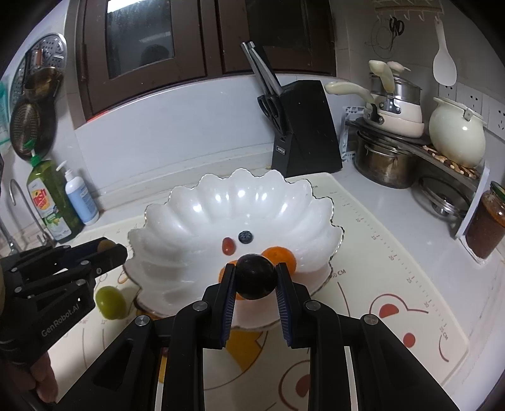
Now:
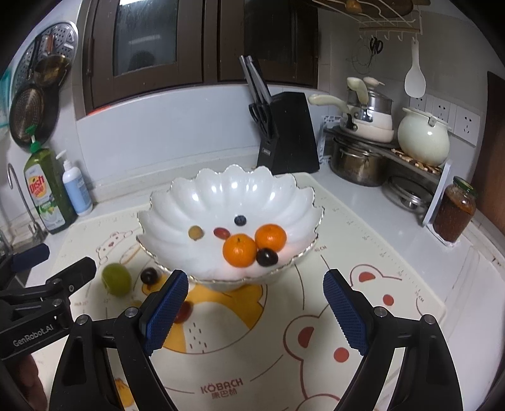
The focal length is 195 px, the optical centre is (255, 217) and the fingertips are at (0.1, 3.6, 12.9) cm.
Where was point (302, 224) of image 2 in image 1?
[317, 246]
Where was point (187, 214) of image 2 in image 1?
[187, 228]
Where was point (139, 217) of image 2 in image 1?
[129, 238]
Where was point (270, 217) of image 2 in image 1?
[281, 232]
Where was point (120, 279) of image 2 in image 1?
[112, 304]
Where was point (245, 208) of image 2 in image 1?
[253, 220]
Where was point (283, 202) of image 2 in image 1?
[296, 215]
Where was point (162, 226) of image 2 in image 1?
[157, 245]
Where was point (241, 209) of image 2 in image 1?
[249, 222]
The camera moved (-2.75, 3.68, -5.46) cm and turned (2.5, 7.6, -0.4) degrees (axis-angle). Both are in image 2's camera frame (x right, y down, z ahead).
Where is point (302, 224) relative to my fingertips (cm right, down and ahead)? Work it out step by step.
In image 1: (317, 246)
Lens distortion: small
Corrected for the turn = (317, 246) rotated by (-2.5, -7.6, 0.4) degrees = (290, 254)
Parallax in y = 254 - 224 = 30 px
Pixels from centre = 254 - 217 = 37 px
Depth = (focal length × move down - pixels from centre × move ahead) / parallax = (195 × 3.68 - 37 × (-5.46)) / 30 = (717.6 - (-202.02)) / 30 = 919.62 / 30 = 30.7 cm
Right of the camera ≈ 7.6 cm
Down from the camera ≈ 1.1 cm
Offset = (right, down, depth) - fingertips = (7.6, 1.1, 30.7) - (0.1, 3.6, 12.9) = (7.5, -2.5, 17.8) cm
Between the fingers? no
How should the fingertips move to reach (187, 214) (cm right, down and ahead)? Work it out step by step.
In image 1: (187, 228)
Lens distortion: small
Corrected for the turn = (187, 228) rotated by (-2.5, -7.6, 0.4) degrees = (156, 237)
Parallax in x = 156 - 187 = -31 px
Pixels from centre = 156 - 255 = -99 px
Depth = (focal length × move right - pixels from centre × move ahead) / parallax = (195 × (-2.75) - (-99) × (-5.46)) / (-31) = (-536.25 - 540.54) / (-31) = -1076.79 / (-31) = 34.7 cm
Right of the camera ≈ -12.7 cm
Down from the camera ≈ -0.6 cm
Offset = (right, down, depth) - fingertips = (-12.7, -0.6, 34.7) - (0.1, 3.6, 12.9) = (-12.8, -4.2, 21.8) cm
Between the fingers? no
